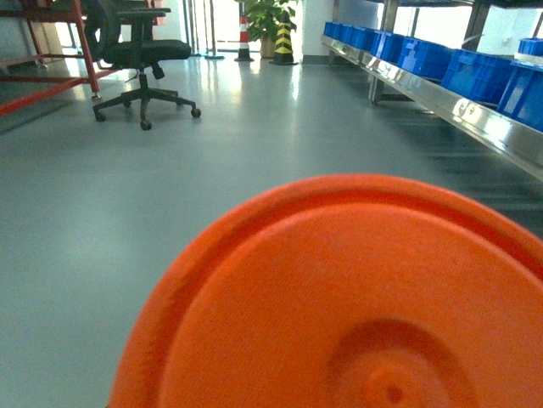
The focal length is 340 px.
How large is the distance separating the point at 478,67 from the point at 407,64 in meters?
0.559

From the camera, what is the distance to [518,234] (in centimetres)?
10.4

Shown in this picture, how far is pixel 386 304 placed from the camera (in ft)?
0.313

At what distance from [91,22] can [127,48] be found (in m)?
0.232

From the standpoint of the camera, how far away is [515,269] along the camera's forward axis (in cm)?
9.9

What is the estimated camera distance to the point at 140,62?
1.928 meters

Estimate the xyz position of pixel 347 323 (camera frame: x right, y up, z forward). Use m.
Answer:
(0.019, -0.031, 0.095)

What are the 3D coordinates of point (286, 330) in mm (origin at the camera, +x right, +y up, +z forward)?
(2, -33, 95)

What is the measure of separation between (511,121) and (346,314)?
116.9cm

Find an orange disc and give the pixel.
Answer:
(339,298)

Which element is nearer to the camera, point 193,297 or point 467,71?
point 193,297

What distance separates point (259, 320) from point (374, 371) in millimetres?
34

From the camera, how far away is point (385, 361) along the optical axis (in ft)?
0.306

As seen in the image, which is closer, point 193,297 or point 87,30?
point 193,297

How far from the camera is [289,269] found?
0.326ft

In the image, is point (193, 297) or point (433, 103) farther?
point (433, 103)

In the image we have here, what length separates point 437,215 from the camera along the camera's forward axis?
10.5 cm

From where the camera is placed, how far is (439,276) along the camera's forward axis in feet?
0.320
